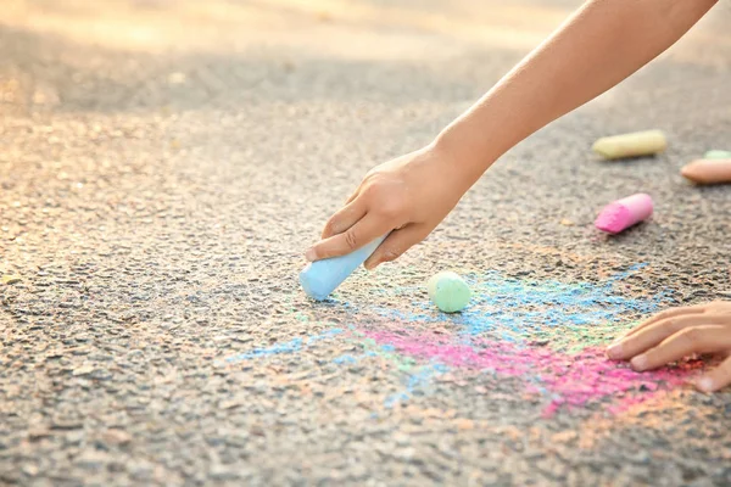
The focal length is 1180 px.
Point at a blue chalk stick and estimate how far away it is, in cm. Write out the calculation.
Location: (334, 270)
Edges: (305, 289), (386, 234)
Apparent span = √((386 - 305)² + (289 - 234)²) = 98 px
Physical span ≈ 7.5 cm
Depth = focal length × physical span / apparent span = 1180 × 7.5 / 98 = 90.3 cm
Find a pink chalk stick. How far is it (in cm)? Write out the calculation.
Location: (624, 213)
Edges: (596, 227), (651, 201)
Apparent span = √((651 - 596)² + (227 - 201)²) = 61 px
Physical span ≈ 5.5 cm
Depth = focal length × physical span / apparent span = 1180 × 5.5 / 61 = 106.4 cm
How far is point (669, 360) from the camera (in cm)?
82.2
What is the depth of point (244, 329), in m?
0.886
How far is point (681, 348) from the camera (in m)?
0.818
